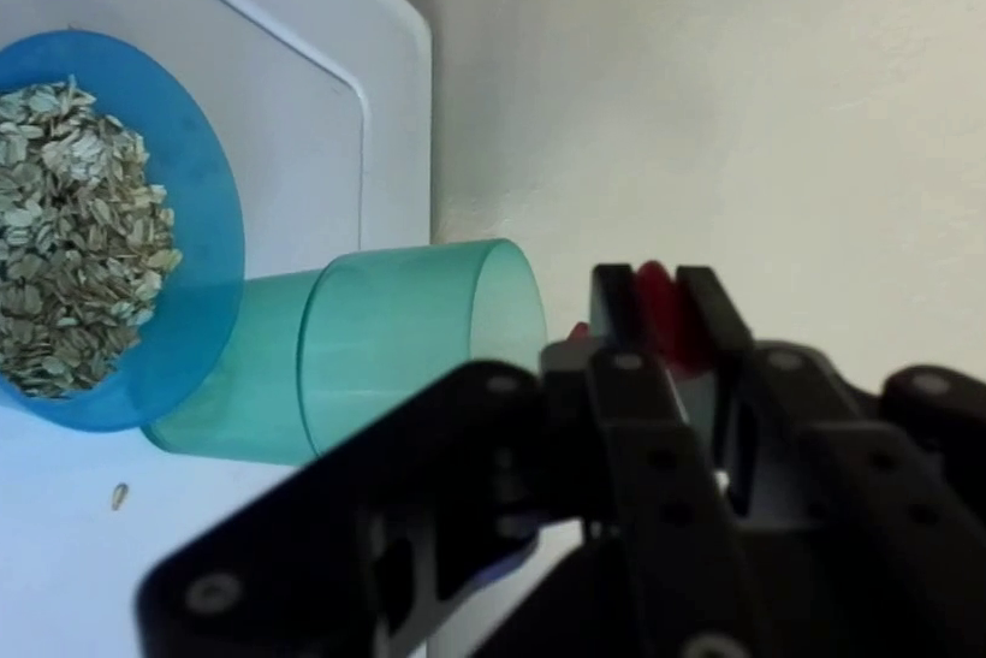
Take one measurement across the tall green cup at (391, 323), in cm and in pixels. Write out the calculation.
True size ≈ 14.6 cm
Edges: (149, 424), (529, 266)
Apparent size = sqrt((529 - 149)^2 + (424 - 266)^2) = 412 px
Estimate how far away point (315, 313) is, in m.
0.292
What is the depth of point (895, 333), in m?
0.530
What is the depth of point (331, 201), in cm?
47.4
